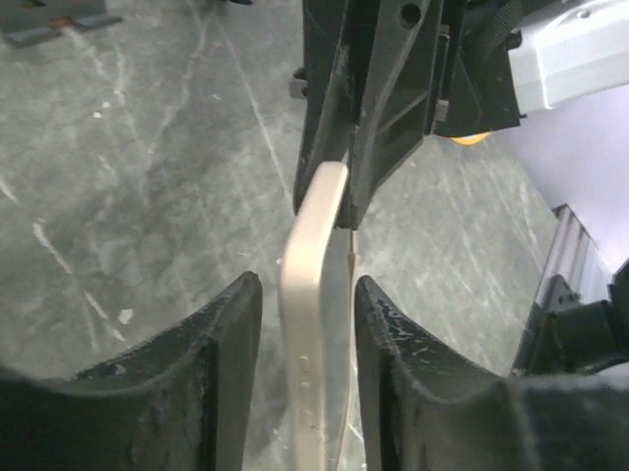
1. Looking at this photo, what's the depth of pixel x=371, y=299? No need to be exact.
12 centimetres.
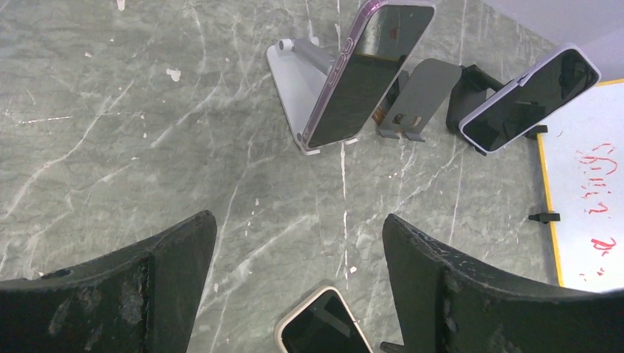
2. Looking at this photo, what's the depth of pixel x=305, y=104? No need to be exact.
34 centimetres.
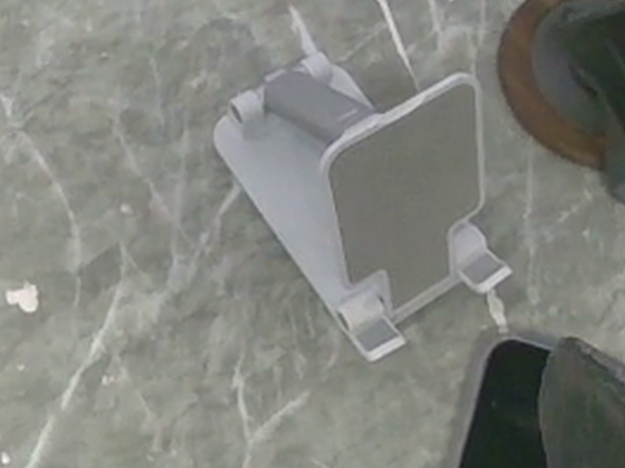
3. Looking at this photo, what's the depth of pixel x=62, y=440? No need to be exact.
38 centimetres.
